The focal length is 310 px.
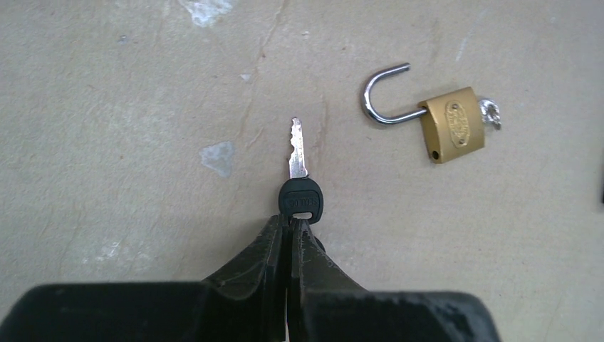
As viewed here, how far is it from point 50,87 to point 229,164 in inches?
3.23

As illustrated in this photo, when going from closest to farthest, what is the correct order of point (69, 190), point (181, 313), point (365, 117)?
point (181, 313), point (69, 190), point (365, 117)

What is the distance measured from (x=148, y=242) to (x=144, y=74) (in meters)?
0.08

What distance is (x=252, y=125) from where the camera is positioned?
15.3 cm

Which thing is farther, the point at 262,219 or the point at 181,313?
the point at 262,219

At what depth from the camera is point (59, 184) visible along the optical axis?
0.14 metres

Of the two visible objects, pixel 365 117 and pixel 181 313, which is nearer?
pixel 181 313

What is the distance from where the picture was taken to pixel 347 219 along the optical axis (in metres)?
0.17

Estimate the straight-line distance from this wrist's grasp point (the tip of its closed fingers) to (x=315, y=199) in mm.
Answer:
17

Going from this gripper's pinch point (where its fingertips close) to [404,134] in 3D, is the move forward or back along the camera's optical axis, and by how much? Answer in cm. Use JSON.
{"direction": "forward", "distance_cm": 2.8}

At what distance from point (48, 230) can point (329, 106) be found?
5.67 inches

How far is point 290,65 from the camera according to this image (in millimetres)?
155

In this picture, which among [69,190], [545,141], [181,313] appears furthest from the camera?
[545,141]

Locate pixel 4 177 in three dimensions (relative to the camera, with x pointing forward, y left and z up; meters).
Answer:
(0.129, 0.129, -0.001)

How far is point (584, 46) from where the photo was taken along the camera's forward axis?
8.00 inches

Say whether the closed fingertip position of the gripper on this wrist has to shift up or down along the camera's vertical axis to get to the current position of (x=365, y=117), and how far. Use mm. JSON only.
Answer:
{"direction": "up", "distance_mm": 55}

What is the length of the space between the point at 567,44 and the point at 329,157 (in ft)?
0.59

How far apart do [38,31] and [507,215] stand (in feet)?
0.89

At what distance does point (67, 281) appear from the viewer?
14.0cm

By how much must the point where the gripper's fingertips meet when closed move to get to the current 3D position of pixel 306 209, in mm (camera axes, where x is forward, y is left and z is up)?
(4, -8, 7)

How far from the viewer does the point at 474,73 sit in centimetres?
18.3

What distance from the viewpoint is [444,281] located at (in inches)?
7.67

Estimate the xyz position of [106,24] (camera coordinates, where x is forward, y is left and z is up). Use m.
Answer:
(0.132, 0.088, 0.065)

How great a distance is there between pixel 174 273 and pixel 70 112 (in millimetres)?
87

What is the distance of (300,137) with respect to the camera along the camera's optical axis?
6.30 inches

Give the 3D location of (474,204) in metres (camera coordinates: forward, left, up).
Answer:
(0.194, -0.107, -0.019)

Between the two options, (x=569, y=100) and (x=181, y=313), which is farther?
(x=569, y=100)
